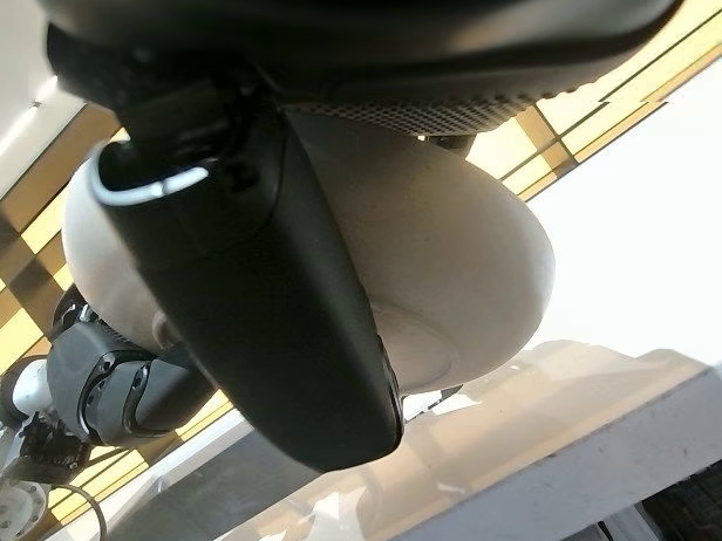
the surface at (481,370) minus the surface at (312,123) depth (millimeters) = 35
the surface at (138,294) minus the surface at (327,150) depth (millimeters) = 78
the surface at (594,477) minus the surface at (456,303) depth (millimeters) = 56
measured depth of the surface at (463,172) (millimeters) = 90
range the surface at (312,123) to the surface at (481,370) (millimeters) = 90
